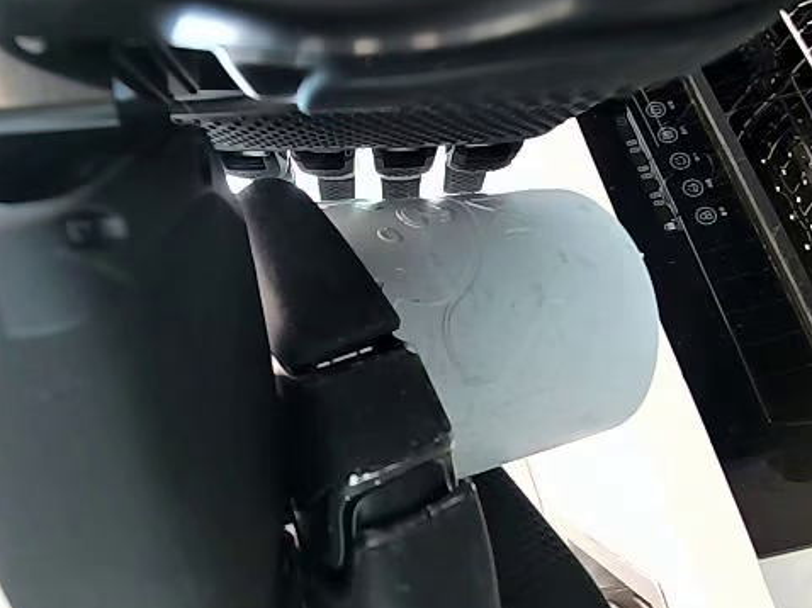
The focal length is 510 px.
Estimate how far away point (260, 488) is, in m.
0.064
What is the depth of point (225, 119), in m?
0.070
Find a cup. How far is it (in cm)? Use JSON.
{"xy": [522, 318], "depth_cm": 10.4}
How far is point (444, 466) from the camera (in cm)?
6.7
